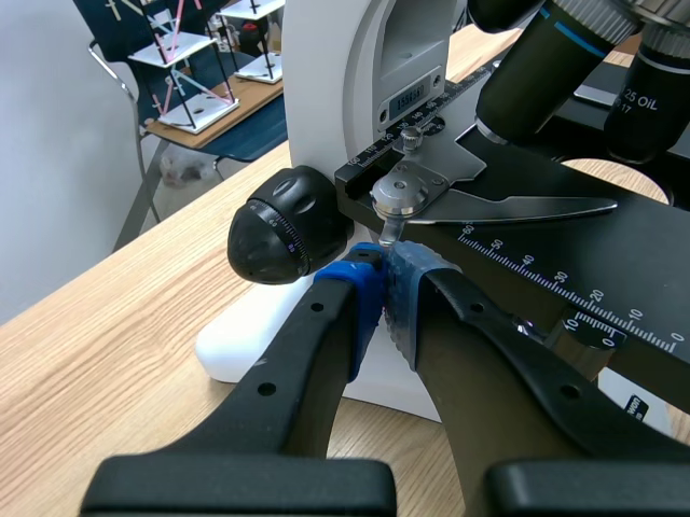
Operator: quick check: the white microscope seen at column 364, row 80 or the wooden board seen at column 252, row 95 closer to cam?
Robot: The white microscope.
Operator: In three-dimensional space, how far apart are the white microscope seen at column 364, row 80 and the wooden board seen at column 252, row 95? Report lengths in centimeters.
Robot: Roughly 109.1 cm.
